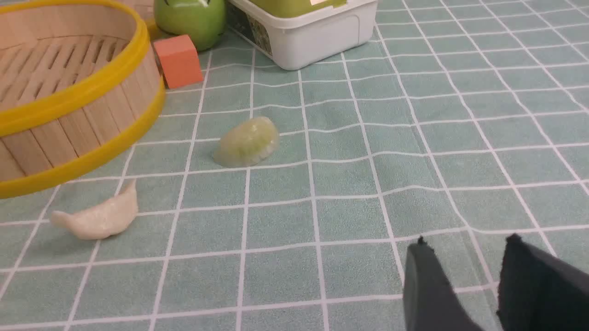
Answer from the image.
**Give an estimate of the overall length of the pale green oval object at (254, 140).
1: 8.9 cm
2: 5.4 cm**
2

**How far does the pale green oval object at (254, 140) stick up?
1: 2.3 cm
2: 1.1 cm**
1

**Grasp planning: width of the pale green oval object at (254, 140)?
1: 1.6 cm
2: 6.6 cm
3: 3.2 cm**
3

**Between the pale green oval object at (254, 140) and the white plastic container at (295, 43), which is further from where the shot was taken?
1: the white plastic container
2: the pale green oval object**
1

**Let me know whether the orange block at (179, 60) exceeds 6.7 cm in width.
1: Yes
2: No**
2

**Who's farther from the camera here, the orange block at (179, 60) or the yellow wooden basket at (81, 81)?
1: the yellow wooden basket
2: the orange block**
2

